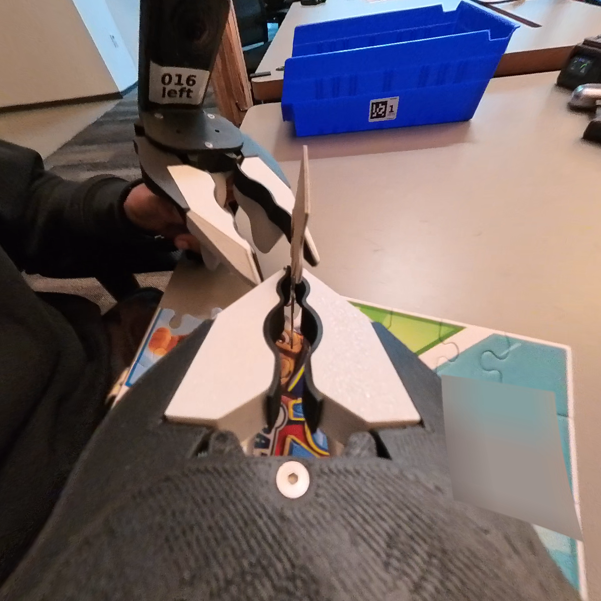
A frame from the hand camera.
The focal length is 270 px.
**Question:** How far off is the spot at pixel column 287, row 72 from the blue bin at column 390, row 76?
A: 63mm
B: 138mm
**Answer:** B

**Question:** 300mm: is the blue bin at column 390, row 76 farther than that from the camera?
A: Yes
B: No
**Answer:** A

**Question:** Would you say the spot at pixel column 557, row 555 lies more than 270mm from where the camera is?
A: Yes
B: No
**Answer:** B

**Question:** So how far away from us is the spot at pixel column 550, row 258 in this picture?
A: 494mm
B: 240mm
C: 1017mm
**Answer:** B

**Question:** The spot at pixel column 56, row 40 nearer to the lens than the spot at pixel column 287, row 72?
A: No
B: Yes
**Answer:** A

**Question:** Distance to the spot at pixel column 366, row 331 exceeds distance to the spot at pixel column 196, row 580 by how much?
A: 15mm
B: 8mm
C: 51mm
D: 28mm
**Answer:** C

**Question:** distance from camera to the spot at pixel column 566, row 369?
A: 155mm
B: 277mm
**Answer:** A

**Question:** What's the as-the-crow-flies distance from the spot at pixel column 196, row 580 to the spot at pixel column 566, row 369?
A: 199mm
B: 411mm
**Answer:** A

